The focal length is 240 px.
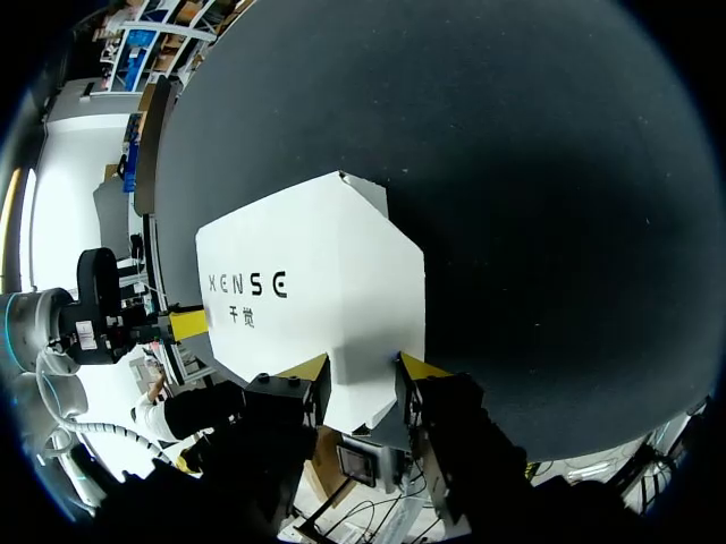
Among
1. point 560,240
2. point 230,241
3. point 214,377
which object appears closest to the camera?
point 560,240

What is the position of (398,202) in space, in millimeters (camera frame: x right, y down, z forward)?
(19, -41, 133)

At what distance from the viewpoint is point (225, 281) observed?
0.174 meters

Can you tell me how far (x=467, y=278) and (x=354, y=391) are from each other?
0.280 feet

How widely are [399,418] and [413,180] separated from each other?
0.164m

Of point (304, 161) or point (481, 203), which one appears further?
point (304, 161)

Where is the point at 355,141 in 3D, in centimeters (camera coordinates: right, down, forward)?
(-0.7, -8.7, 14.1)

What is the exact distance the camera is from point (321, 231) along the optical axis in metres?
0.115

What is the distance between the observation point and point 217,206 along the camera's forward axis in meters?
0.248

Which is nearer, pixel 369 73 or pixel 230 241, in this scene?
pixel 369 73

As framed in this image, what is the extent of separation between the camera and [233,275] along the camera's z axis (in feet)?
0.539

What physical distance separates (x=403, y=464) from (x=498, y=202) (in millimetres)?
1207

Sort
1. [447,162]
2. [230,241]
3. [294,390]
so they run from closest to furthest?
[294,390] → [447,162] → [230,241]

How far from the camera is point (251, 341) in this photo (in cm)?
16.0

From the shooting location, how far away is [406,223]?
133 millimetres

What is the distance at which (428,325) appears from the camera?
135 millimetres

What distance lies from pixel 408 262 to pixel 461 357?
6.7cm

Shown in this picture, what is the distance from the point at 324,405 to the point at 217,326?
0.541ft

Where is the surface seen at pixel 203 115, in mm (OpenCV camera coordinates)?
(-278, -270, 271)

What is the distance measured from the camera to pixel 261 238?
14.0 centimetres

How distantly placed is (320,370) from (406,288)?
2.14 inches

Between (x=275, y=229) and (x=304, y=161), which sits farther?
(x=304, y=161)

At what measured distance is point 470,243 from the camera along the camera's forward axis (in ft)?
0.381
